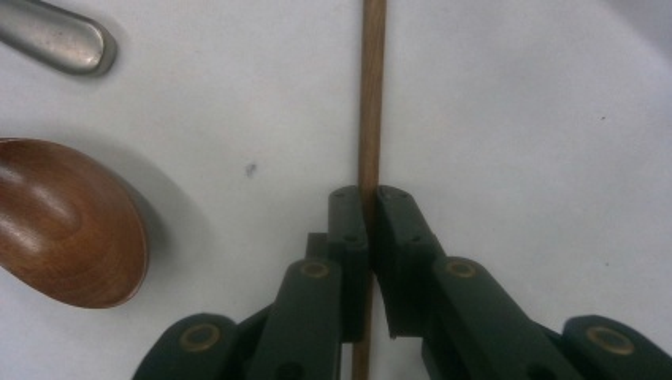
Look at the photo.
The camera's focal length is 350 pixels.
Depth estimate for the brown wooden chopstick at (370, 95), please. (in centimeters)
Roughly 10.4 centimeters.

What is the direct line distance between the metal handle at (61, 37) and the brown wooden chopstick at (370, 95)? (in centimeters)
approx 9.6 centimeters

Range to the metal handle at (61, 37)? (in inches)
I'd estimate 4.1 inches.

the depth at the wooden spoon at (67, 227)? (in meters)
Looks like 0.092 meters.

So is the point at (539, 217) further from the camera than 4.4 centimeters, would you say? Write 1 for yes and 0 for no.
1

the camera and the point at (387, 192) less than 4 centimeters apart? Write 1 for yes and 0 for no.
0

